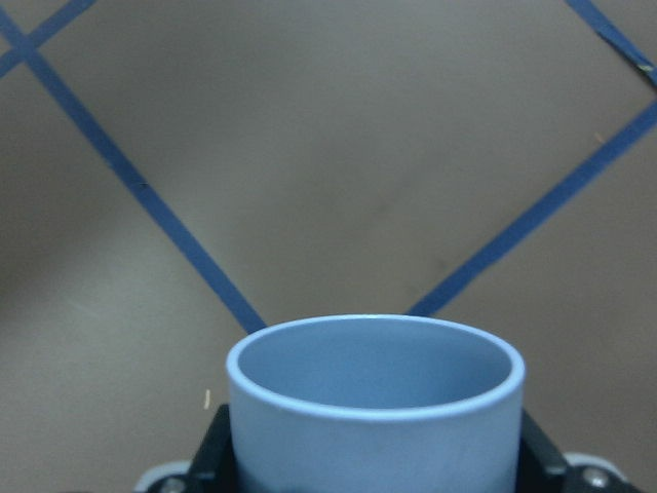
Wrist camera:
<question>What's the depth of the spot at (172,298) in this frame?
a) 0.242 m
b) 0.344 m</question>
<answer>a</answer>
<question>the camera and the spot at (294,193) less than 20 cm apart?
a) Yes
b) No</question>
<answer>b</answer>
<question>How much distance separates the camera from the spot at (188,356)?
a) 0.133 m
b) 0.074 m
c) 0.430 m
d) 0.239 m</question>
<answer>d</answer>
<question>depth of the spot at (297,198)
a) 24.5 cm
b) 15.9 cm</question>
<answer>a</answer>
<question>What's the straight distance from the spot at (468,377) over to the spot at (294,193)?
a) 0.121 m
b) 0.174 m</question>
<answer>a</answer>
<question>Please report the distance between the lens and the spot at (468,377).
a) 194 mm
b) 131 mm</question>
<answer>a</answer>
